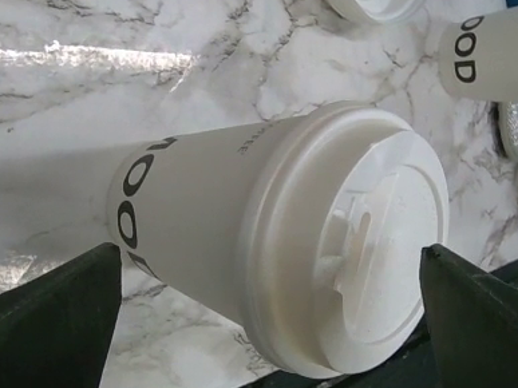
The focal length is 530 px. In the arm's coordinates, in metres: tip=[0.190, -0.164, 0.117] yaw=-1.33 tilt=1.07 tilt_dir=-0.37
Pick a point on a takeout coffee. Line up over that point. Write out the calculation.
Takeout coffee: at (303, 237)
Spot straight below the gripper: (270, 255)
Offset right in the picture ~ -0.004 m
Offset up in the picture ~ 0.008 m
Picture right, in the arm's axes = (cos(yaw), sin(yaw)) = (cos(-1.33), sin(-1.33)) = (0.238, -0.971)
Picture up, in the arm's axes = (-sin(yaw), cos(yaw)) = (0.971, 0.238)
Move = offset right * picture right + offset up * picture up = -0.004 * (0.238, -0.971) + 0.008 * (0.971, 0.238) = (0.007, 0.006) m
New position = tip + move = (0.190, -0.164) + (0.007, 0.006) = (0.197, -0.158) m
Length of the move = sqrt(0.007**2 + 0.006**2) = 0.009 m
Lined up before moving (within 0.02 m)? 0.009 < 0.02, so yes
